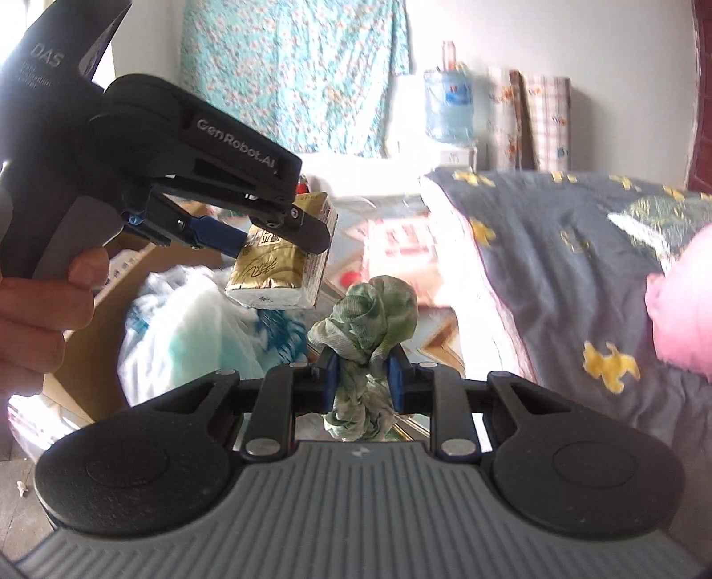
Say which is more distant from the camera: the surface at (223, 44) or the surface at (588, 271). the surface at (223, 44)
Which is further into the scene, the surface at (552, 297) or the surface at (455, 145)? the surface at (455, 145)
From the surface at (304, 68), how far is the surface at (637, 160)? 2.24 m
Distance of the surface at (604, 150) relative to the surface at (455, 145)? 1.07 m
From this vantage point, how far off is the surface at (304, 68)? 1.65 m
